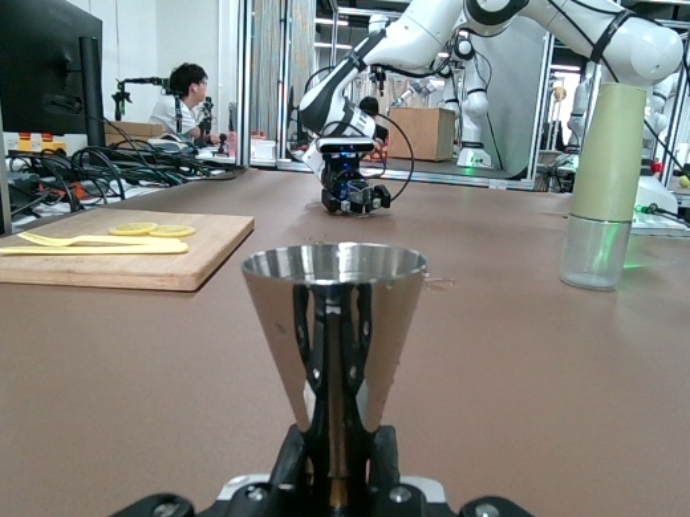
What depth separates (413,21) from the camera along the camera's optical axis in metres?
1.01

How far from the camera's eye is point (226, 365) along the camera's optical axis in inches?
13.92

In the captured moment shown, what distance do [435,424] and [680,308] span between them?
0.40 metres

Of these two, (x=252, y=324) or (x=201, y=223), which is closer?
(x=252, y=324)

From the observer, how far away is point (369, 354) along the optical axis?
0.12 meters

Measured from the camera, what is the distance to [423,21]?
3.296 ft

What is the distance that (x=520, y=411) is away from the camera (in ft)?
1.02

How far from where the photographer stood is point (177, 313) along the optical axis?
1.456ft

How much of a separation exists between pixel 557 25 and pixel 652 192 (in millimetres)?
402

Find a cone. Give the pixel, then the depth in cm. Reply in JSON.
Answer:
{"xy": [332, 328], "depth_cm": 11.2}

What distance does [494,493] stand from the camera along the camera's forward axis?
237 millimetres

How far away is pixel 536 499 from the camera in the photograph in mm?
233

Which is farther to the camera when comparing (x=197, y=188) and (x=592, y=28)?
(x=197, y=188)

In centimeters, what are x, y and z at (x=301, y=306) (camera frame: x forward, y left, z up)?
(11.1, 0.9, -1.0)

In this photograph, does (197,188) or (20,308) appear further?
(197,188)

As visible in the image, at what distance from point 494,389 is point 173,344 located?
0.758 feet

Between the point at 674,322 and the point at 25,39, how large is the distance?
1283 millimetres

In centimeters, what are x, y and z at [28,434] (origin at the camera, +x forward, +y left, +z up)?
(26.7, 16.0, -8.9)
